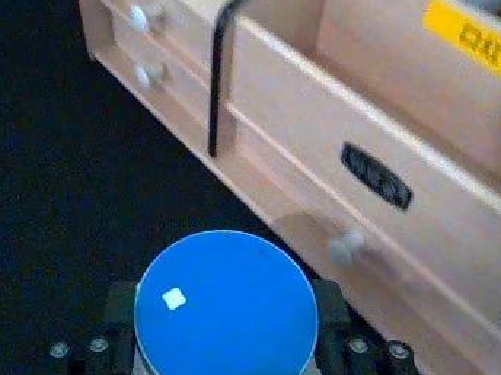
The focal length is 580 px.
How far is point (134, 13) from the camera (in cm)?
27.4
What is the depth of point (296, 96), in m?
0.22
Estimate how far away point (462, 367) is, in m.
0.21
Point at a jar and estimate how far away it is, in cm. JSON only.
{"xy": [225, 317], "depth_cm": 14.7}
